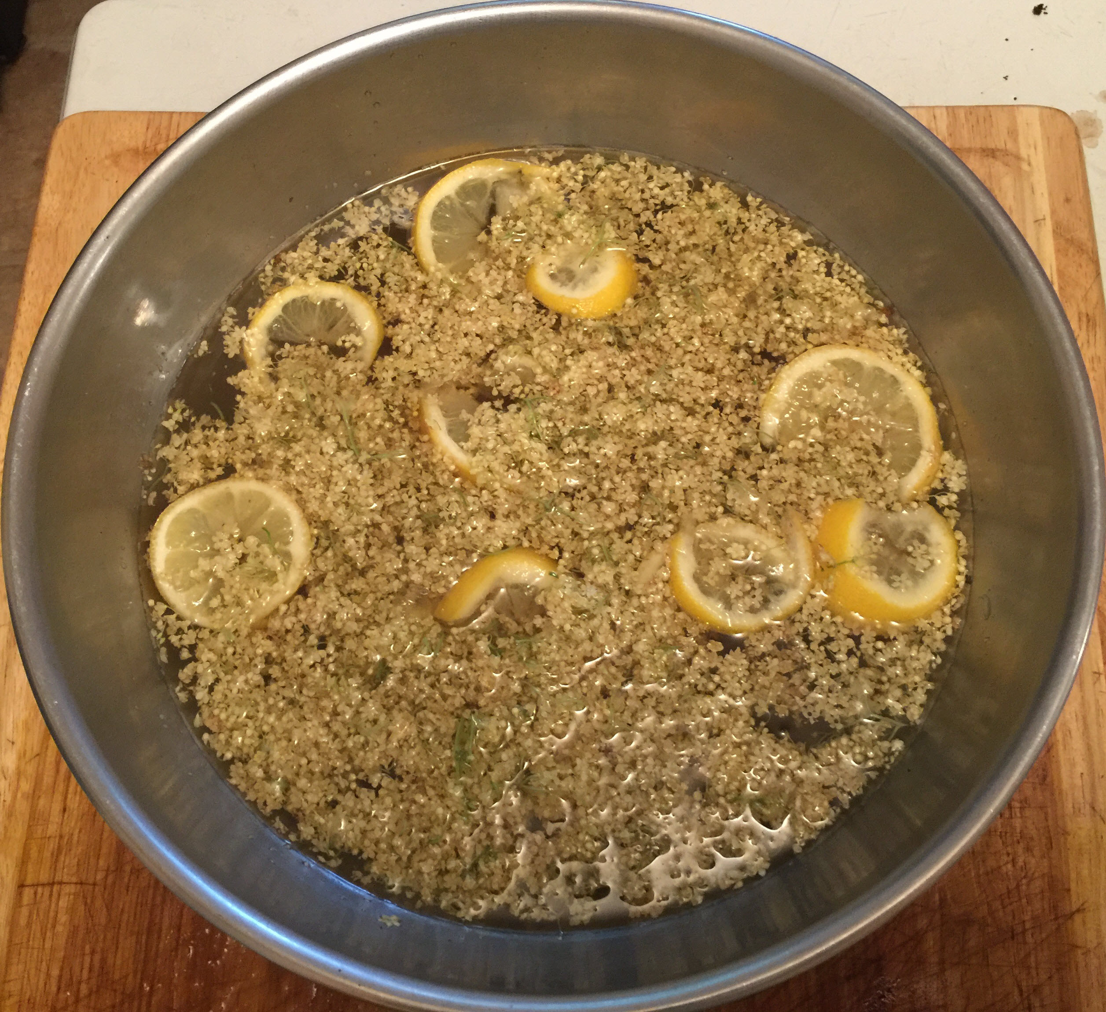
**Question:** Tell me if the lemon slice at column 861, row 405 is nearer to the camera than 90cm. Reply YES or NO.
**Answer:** YES.

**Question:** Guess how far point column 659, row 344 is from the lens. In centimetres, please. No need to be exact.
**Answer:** 41cm.

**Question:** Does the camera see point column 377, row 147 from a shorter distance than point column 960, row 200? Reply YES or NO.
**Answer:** NO.

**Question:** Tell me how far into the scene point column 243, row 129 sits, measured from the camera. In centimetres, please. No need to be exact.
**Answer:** 38cm.

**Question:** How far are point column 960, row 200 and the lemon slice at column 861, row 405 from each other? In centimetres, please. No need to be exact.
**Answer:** 7cm.

